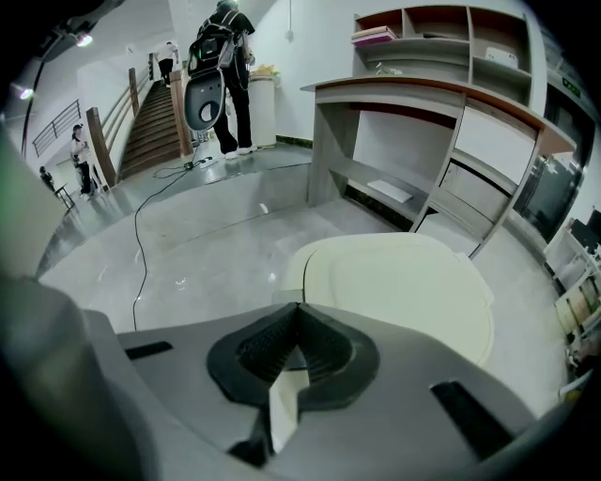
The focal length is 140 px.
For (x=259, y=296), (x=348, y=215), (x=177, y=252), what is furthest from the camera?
(x=348, y=215)

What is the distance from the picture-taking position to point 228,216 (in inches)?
32.25

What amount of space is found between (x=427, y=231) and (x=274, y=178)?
2.647ft

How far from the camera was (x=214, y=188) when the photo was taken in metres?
0.68

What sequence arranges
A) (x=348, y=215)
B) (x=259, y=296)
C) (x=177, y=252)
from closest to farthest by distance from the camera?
(x=259, y=296) → (x=177, y=252) → (x=348, y=215)

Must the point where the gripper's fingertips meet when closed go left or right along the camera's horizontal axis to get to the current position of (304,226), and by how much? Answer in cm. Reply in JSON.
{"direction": "right", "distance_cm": 4.8}

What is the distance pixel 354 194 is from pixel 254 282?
98.9 centimetres

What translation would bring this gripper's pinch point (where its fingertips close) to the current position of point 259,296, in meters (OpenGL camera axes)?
(-0.145, -0.181, -0.428)

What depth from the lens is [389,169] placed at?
0.75 metres

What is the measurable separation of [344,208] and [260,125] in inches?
50.84

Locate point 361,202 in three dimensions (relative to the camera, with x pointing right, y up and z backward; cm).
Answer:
(50.4, 28.3, -106.0)

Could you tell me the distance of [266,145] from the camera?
1.44m

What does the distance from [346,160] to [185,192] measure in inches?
37.91

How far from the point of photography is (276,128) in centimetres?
174.5

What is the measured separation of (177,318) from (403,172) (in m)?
1.35

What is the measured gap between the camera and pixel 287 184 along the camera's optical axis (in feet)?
2.93

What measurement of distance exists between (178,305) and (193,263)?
0.23 m

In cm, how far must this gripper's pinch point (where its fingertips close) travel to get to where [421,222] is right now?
54.5

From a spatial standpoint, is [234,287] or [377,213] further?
[377,213]

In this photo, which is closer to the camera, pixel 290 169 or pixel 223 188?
pixel 223 188

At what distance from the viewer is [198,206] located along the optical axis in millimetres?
682

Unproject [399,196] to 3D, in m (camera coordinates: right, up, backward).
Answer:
(0.464, 0.188, -0.555)

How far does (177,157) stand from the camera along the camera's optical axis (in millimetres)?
1729

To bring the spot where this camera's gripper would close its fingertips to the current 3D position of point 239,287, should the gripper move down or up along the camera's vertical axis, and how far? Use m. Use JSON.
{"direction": "down", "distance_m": 0.155}

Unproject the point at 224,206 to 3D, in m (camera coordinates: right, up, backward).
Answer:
(-0.425, 0.186, -0.768)

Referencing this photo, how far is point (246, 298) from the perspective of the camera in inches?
20.76
